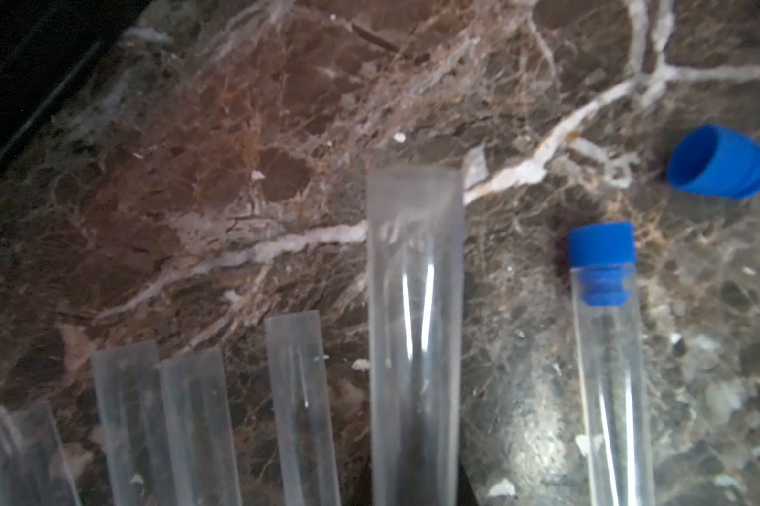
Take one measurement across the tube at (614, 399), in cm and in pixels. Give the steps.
Physical size ≈ 1.8 cm
Endpoints: (583, 402), (645, 397)
Apparent size = √((645 − 583)² + (402 − 397)²) = 62 px
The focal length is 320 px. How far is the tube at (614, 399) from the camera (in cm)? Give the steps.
Depth = focal length × physical size / apparent size = 320 × 1.8 / 62 = 9.3 cm
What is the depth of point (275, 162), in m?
0.102
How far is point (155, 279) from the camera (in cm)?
10.3
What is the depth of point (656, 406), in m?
0.094
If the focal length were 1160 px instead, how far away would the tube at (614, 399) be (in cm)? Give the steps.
Depth = focal length × physical size / apparent size = 1160 × 1.8 / 62 = 33.7 cm
